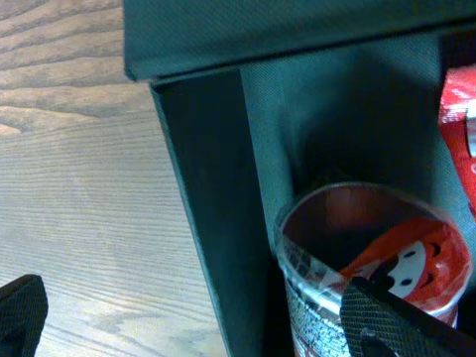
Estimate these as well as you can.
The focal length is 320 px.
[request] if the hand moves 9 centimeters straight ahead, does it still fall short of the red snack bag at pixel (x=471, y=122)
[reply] no
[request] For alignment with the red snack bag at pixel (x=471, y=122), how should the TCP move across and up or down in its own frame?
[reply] right 100 millimeters, up 40 millimeters
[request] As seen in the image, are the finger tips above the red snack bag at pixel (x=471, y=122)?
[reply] no
